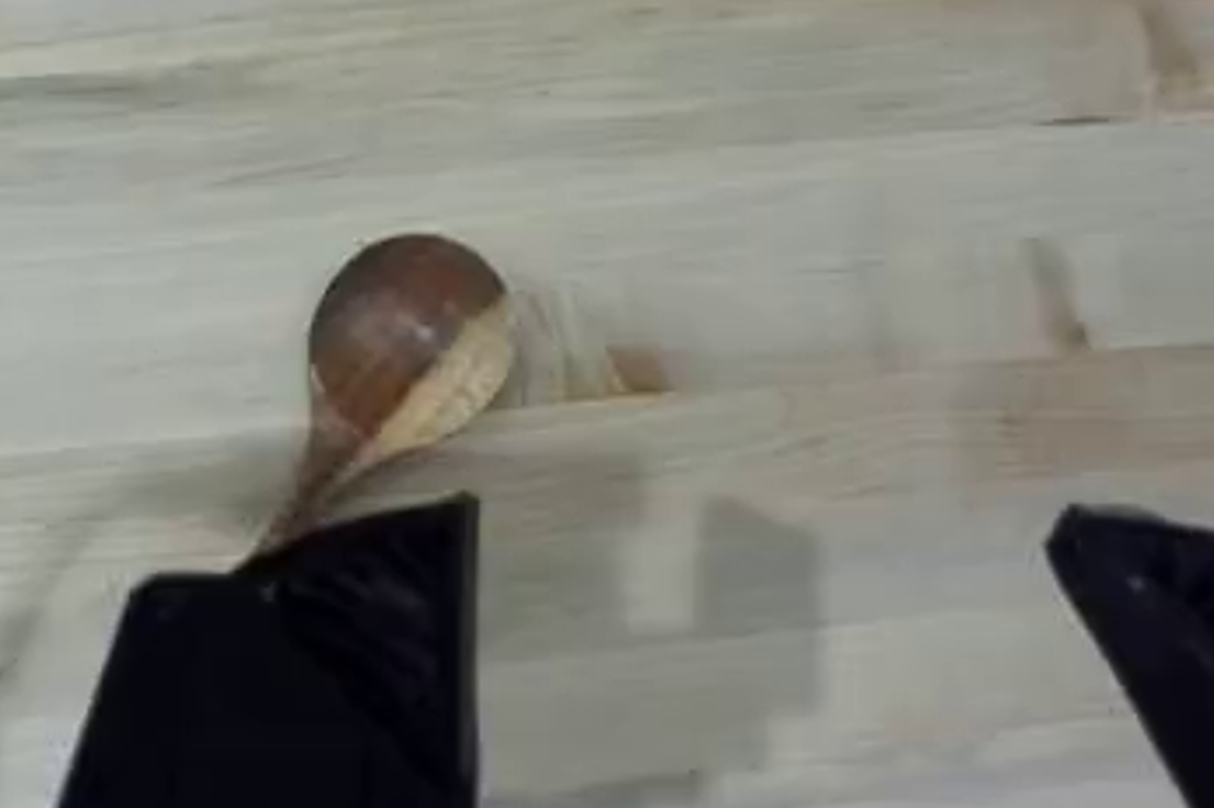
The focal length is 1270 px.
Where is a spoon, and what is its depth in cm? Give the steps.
Pixel: (411, 351)
Edges: (308, 384), (468, 422)
Span in pixels = √((468 − 308)² + (422 − 384)²) = 164 px
Physical span ≈ 5.8 cm
Depth = focal length × physical span / span in pixels = 1270 × 5.8 / 164 = 44.9 cm
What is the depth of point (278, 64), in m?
0.474
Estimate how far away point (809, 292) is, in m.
0.482
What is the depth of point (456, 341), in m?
0.453
